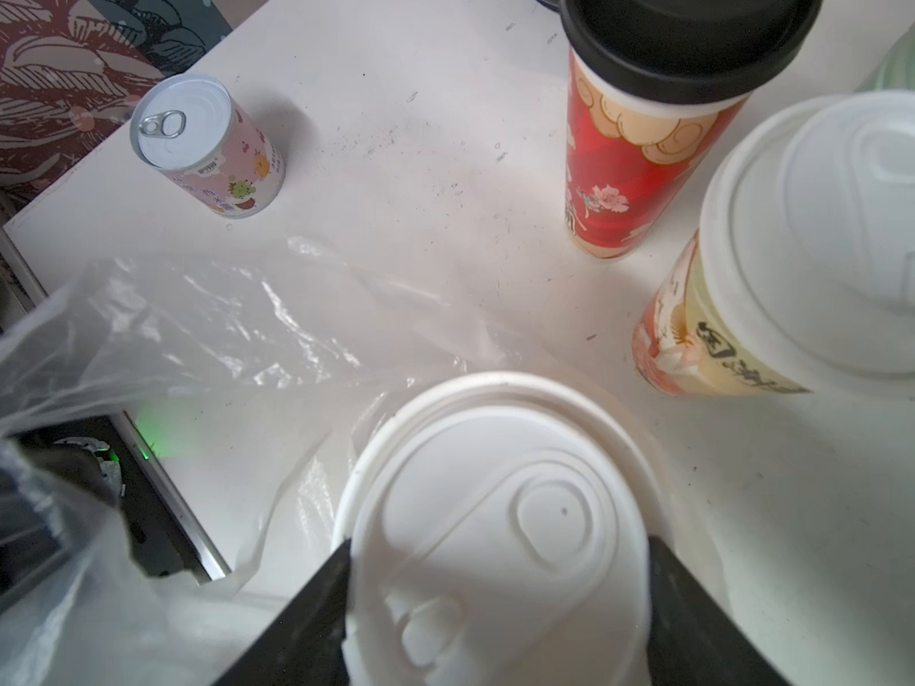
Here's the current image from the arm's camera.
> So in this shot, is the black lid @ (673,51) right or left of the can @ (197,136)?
Right.
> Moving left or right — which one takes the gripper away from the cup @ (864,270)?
Left.
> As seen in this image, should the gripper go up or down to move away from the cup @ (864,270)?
Down.
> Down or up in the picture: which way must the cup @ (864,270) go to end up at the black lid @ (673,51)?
Up.
